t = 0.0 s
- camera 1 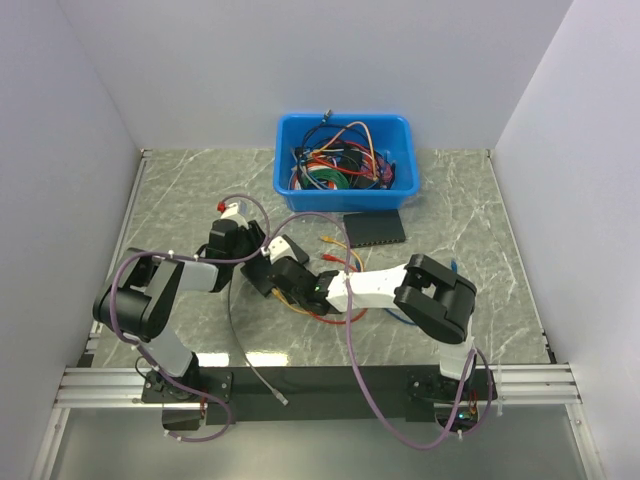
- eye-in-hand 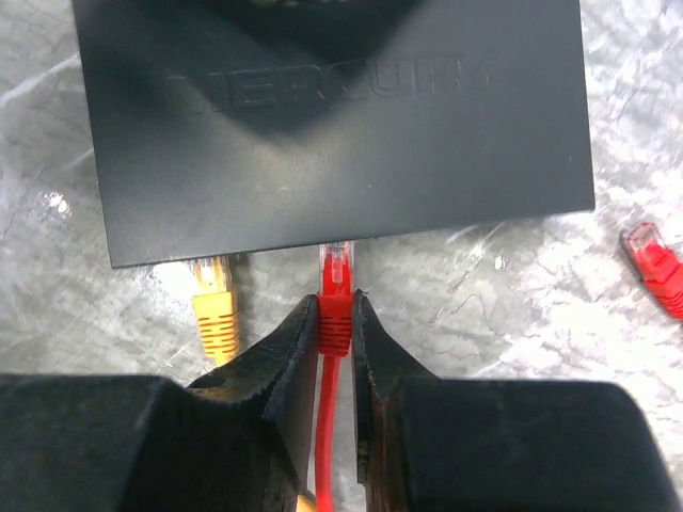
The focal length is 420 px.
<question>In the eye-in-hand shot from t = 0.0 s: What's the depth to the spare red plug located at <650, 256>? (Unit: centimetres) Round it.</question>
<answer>The camera sees the spare red plug located at <650, 256> at a depth of 16cm.</answer>
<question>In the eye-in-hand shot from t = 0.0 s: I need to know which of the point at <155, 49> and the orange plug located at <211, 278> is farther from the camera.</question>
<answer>Between the point at <155, 49> and the orange plug located at <211, 278>, the object deeper in the scene is the orange plug located at <211, 278>.</answer>
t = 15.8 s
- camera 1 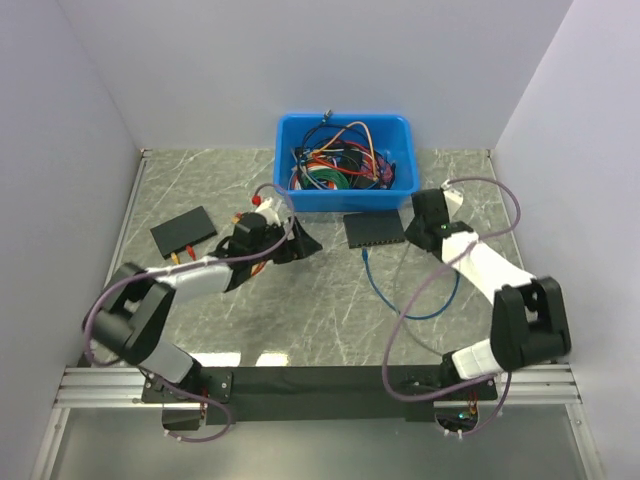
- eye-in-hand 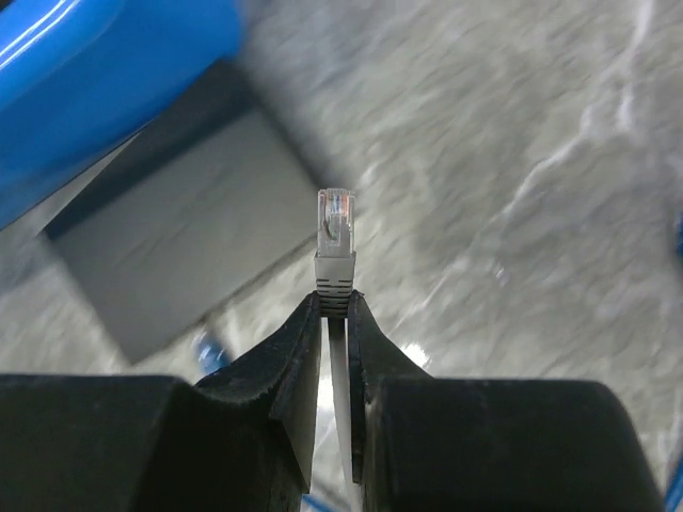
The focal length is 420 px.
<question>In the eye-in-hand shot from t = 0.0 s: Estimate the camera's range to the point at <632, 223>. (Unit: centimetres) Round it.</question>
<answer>The camera sees the point at <632, 223> at a depth of 17cm.</answer>
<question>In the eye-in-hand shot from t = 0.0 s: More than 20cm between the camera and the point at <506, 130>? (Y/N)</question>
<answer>N.</answer>
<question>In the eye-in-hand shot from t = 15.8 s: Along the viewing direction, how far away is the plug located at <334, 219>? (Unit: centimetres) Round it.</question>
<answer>The range from the camera to the plug located at <334, 219> is 14cm.</answer>
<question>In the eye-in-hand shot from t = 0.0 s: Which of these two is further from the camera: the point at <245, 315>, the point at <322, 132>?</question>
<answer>Between the point at <245, 315> and the point at <322, 132>, the object deeper in the scene is the point at <245, 315>.</answer>
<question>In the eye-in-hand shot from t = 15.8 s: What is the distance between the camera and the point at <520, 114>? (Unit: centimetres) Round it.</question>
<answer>The distance between the lens and the point at <520, 114> is 20cm.</answer>
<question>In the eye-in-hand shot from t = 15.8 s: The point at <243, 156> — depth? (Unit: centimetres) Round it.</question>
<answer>Measured from the camera, the point at <243, 156> is 21cm away.</answer>
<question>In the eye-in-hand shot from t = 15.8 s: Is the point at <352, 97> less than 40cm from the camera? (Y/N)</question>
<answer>Y.</answer>
